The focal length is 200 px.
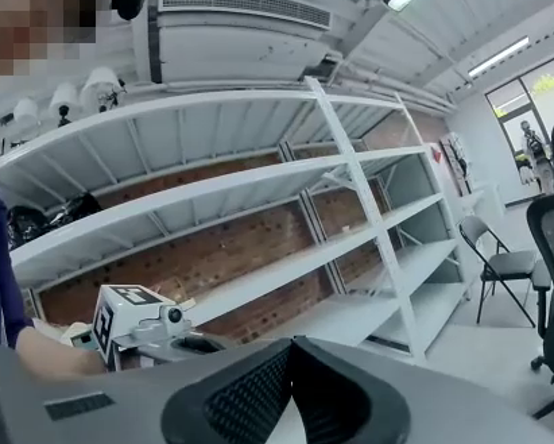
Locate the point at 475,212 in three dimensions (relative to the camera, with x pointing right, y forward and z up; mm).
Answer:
(2690, 2064, 181)

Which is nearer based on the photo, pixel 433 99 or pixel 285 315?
pixel 285 315

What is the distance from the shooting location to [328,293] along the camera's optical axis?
4.919ft

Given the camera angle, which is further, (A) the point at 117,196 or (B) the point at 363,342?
(B) the point at 363,342

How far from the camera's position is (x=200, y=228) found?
120.5cm

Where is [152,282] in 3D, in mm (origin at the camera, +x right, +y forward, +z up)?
(-745, 1091, -349)

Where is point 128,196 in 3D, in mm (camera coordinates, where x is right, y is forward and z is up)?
(-942, 1154, 173)

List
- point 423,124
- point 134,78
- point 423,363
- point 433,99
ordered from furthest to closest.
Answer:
point 423,124
point 433,99
point 134,78
point 423,363

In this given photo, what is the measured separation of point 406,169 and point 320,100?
1.151m

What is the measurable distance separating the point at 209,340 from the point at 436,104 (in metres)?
4.656

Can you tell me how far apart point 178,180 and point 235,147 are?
0.434m

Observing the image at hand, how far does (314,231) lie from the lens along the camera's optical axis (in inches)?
59.77

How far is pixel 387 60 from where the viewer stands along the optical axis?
208.3 centimetres

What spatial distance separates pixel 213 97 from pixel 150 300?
2.928 ft

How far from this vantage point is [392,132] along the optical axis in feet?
7.897

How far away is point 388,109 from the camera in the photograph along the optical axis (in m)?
1.469

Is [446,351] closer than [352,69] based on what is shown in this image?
Yes

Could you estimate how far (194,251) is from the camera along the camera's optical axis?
1.226 meters

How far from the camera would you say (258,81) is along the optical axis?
1.572 meters

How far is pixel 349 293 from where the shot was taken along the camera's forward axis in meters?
1.415

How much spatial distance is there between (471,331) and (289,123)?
1.947 m

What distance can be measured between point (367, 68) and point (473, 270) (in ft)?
8.792

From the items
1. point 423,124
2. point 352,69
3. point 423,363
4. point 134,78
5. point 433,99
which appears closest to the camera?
point 423,363
